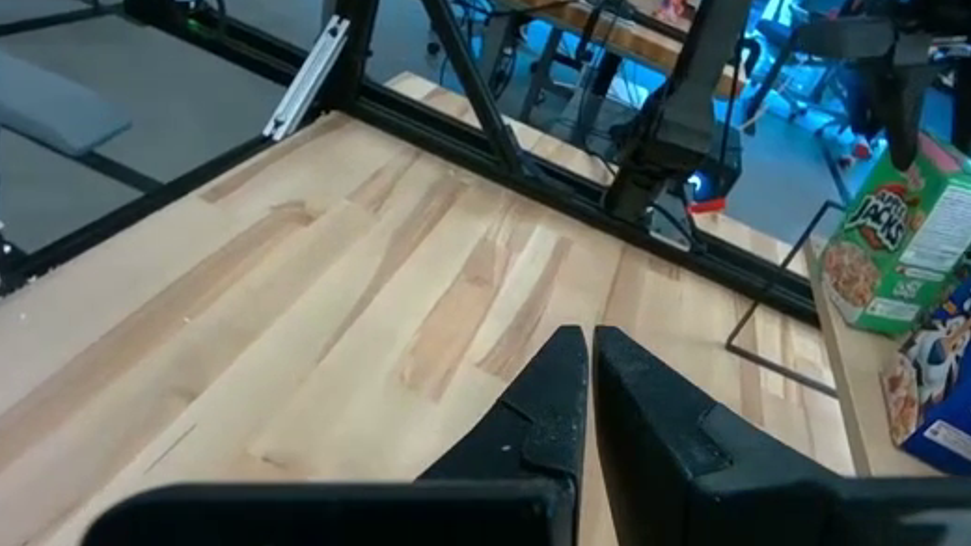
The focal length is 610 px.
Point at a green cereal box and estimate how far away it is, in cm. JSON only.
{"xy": [921, 211], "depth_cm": 38.6}
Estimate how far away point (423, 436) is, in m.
0.41
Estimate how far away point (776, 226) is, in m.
2.98
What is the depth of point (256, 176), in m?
0.57
